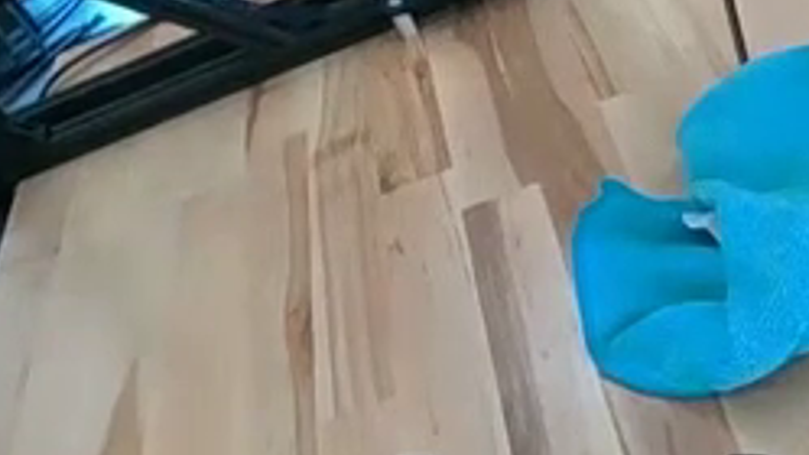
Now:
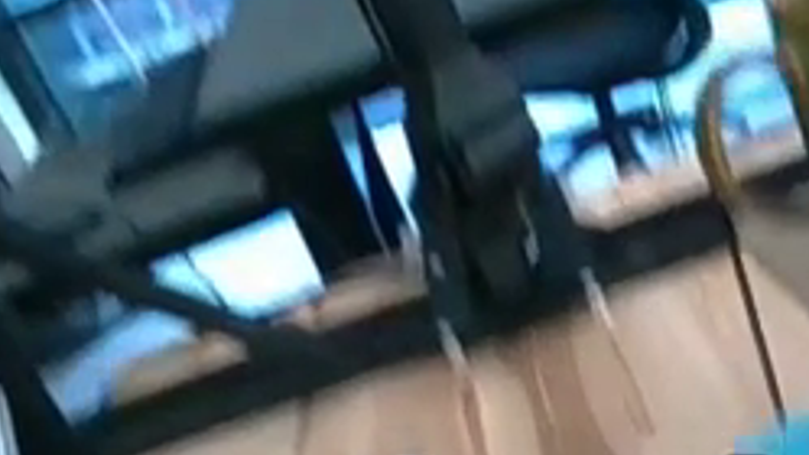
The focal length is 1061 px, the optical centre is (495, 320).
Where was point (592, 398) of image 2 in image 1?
[551, 65]
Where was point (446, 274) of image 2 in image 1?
out of view
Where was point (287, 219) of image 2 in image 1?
out of view
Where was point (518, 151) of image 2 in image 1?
out of view
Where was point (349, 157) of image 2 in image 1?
out of view
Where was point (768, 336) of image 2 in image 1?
out of view
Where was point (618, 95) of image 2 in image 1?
out of view
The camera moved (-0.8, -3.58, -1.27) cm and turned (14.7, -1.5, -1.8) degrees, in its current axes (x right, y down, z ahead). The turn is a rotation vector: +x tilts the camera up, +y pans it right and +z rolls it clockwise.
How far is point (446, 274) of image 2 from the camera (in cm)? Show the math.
Same point in image 1: out of view, so can't triangulate
Depth ≈ 79.0 cm
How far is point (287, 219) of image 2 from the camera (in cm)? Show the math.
Same point in image 1: out of view, so can't triangulate
Depth ≈ 111.0 cm
